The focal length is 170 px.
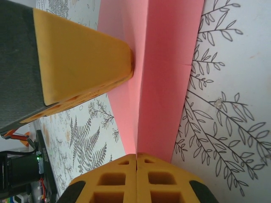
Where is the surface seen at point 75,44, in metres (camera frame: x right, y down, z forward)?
(-0.024, -0.022, 0.065)

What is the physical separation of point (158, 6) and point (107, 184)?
0.269 ft

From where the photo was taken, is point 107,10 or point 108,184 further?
point 107,10

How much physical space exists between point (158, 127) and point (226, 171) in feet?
0.115

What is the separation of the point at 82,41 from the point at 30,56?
20 millimetres

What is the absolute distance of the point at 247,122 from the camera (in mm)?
62

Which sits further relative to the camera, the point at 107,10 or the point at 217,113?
the point at 107,10

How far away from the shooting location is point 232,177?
0.219ft

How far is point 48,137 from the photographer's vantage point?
365 millimetres

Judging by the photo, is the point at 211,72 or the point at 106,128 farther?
the point at 106,128

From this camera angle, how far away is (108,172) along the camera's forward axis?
0.235 feet

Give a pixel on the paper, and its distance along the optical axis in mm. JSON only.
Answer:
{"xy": [167, 64], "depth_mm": 79}

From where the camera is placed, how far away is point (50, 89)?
63 mm

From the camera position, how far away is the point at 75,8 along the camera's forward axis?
0.202 m

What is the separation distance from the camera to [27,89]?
0.212 feet

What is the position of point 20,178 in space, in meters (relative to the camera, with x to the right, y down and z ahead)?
(-0.242, 0.163, 0.347)

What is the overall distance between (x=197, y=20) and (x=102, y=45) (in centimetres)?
4.4

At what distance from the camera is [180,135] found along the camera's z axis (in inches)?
3.40
